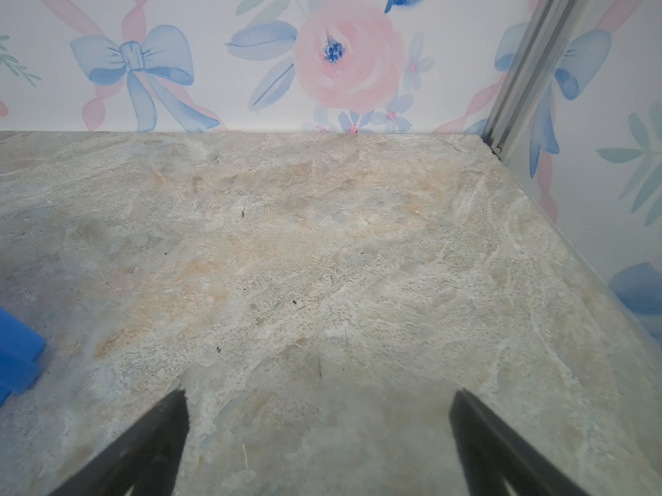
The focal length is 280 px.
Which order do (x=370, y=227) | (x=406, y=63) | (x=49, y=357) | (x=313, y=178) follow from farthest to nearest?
(x=406, y=63) > (x=313, y=178) > (x=370, y=227) > (x=49, y=357)

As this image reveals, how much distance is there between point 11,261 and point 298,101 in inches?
13.57

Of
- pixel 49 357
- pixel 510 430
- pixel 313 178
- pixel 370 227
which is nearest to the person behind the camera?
pixel 510 430

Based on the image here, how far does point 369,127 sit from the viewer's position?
0.425 metres

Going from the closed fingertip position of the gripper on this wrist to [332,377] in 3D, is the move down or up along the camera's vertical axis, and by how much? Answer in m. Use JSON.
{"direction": "down", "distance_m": 0.028}

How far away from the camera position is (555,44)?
0.339m

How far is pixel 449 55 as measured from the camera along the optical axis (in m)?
0.370

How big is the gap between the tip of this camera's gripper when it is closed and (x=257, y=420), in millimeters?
89

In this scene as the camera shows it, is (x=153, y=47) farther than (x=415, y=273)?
Yes

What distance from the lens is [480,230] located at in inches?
10.77

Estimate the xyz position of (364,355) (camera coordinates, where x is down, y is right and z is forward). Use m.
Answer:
(0.068, 0.022, 0.190)

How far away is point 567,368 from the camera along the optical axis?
191 mm

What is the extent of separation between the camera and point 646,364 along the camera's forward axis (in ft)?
0.643

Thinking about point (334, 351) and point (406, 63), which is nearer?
point (334, 351)

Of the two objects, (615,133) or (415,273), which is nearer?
(415,273)

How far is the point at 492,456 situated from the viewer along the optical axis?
0.076 meters

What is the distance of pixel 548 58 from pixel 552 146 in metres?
0.101

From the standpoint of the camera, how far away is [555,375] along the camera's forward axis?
18.8 cm

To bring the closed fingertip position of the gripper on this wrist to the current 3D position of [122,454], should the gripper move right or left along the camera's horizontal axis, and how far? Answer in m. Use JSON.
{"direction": "left", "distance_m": 0.046}

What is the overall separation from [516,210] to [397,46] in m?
0.241

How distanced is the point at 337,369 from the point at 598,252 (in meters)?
0.315

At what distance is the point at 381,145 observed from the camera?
0.369 metres

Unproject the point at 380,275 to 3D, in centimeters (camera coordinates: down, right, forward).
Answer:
(2.2, 4.0, 23.3)

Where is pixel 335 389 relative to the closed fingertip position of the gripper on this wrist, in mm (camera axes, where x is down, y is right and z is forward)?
(33, 6, 80)

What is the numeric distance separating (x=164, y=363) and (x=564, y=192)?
1.449 feet

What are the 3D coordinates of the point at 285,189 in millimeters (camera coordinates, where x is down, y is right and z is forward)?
(-59, -50, 301)

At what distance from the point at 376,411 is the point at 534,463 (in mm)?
115
